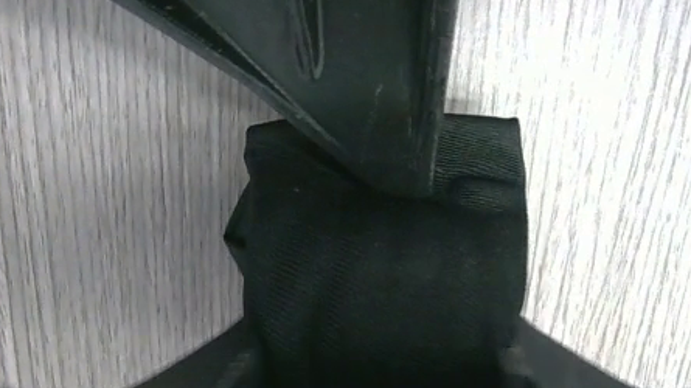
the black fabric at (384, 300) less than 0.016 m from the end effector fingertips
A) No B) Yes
A) No
